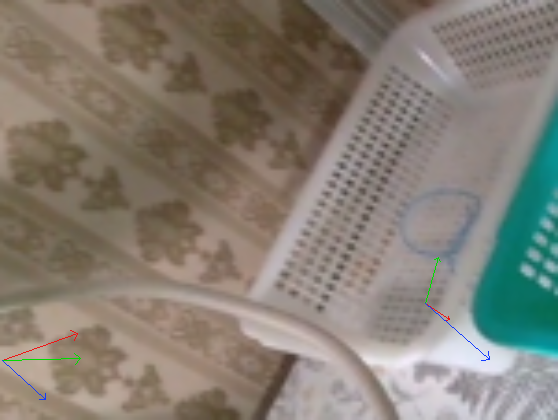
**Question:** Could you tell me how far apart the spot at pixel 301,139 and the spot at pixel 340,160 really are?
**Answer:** 15.4 cm

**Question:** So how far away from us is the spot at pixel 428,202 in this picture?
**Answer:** 69.2 cm

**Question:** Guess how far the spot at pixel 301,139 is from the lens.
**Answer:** 83.2 cm

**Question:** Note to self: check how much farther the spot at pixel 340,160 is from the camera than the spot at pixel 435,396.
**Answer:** 13.4 cm

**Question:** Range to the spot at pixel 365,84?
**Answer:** 70.8 cm

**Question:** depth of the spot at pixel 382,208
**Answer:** 69.8 cm

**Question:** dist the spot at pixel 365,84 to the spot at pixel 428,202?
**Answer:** 12.8 cm

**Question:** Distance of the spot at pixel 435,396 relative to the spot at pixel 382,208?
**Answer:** 20.6 cm

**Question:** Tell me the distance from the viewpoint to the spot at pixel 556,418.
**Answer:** 44.7 cm

